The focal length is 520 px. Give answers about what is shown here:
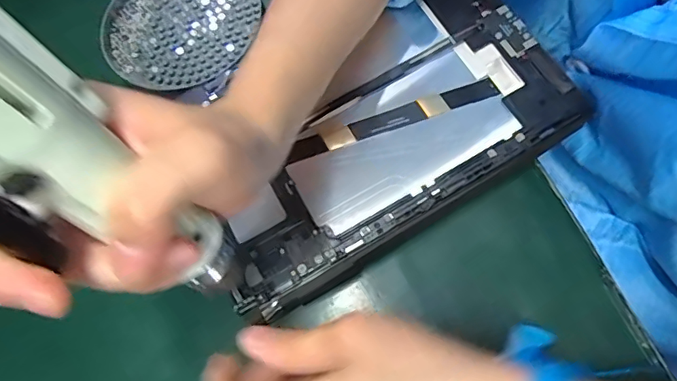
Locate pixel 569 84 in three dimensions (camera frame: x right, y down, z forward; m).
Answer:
(0.145, -0.066, 0.313)

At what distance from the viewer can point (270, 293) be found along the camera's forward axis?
0.996 ft

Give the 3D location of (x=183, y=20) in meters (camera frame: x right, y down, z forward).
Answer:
(-0.113, -0.126, 0.396)

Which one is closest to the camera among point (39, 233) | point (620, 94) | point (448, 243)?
point (39, 233)

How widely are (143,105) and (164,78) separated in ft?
0.594

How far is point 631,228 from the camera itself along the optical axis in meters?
0.401

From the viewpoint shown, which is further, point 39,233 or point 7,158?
point 39,233

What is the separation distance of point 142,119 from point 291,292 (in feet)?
0.449

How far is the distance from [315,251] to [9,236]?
0.161m

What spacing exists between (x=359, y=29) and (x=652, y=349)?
25.1 centimetres

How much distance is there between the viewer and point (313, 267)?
305 mm

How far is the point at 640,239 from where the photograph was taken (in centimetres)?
40.2

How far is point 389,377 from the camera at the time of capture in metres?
0.207

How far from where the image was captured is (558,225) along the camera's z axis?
327 mm

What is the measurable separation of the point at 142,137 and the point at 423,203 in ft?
0.538

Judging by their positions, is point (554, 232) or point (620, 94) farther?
point (554, 232)

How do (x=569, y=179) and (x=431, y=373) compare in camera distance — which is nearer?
(x=431, y=373)

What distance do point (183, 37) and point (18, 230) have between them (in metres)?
0.249

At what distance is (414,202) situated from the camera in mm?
308

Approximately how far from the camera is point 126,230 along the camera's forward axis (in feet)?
0.606

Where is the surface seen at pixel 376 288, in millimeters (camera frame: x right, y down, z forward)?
(24, 59, 316)

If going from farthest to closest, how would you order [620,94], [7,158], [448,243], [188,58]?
[188,58] → [448,243] → [620,94] → [7,158]

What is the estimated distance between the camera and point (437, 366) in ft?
0.681
